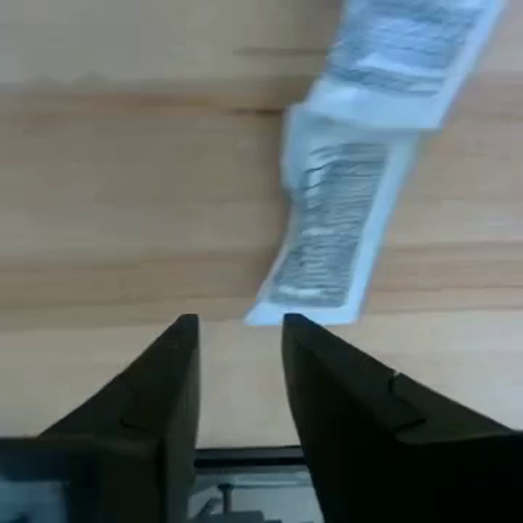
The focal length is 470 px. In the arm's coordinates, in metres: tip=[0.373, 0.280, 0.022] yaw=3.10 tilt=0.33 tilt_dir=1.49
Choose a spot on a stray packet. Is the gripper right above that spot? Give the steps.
Stray packet: at (346, 161)
Spot straight below the gripper: (246, 266)
Gap right in the picture ≈ 0.020 m
Gap up in the picture ≈ 0.034 m
Picture right, in the arm's axes = (cos(yaw), sin(yaw)) = (cos(3.10), sin(3.10)) = (-0.999, 0.042)
Picture up, in the arm's axes = (-sin(yaw), cos(yaw)) = (-0.042, -0.999)
Move = gap right × picture right + gap up × picture up = 0.020 × (-0.999, 0.042) + 0.034 × (-0.042, -0.999) = (-0.021, -0.033) m
New position = tip + move = (0.373, 0.280) + (-0.021, -0.033) = (0.352, 0.247) m
Distance to move = √((-0.021)² + (-0.033)²) = 0.039 m
Lined up (within 0.02 m)? 0.039 ≥ 0.02, so no
